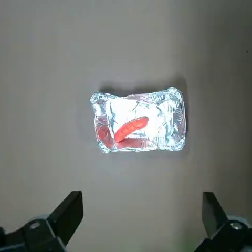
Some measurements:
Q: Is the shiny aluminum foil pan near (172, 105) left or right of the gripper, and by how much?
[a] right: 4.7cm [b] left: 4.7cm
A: [a] right: 4.7cm
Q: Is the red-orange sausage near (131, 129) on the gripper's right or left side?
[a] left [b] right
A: [a] left
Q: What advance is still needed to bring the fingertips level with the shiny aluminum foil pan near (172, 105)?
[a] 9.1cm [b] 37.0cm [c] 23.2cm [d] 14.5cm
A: [b] 37.0cm
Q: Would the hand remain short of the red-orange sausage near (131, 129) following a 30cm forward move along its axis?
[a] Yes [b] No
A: [a] Yes
